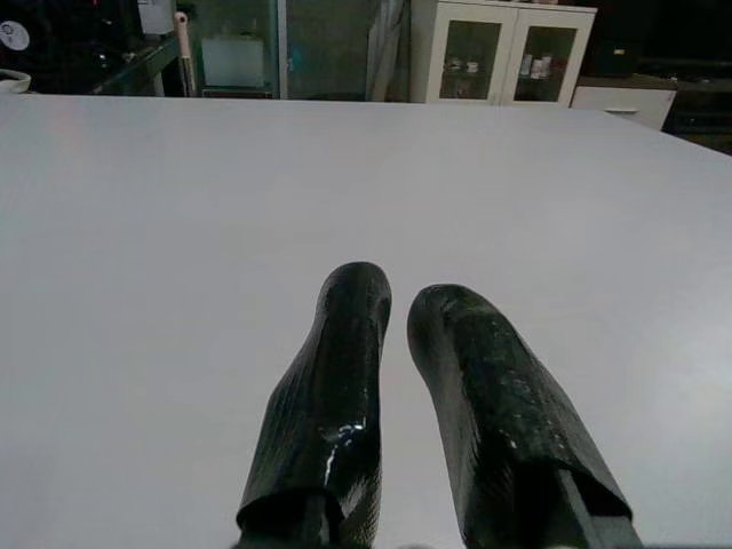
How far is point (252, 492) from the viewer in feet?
0.198

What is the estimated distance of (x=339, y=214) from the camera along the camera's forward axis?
0.341 m

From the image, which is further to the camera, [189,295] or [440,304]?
[189,295]

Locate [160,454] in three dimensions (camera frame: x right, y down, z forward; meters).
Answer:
(-0.070, 0.062, 0.156)

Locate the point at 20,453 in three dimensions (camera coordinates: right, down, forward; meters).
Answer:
(-0.116, 0.061, 0.155)

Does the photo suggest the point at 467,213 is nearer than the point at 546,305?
No

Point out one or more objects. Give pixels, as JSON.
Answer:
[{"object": "white cabinet", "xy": [498, 53]}]

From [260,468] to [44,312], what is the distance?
0.696 ft

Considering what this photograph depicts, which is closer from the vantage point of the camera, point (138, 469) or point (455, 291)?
point (455, 291)

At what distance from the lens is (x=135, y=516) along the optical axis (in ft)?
0.450

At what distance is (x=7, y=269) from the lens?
252 millimetres

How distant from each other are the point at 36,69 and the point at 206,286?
888 mm

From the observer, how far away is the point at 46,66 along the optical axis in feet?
2.831

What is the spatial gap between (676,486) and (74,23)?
1.210 metres

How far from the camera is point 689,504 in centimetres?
15.5

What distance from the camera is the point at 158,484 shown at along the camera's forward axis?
0.146m

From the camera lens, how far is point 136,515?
0.137 meters

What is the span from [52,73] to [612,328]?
1024 mm
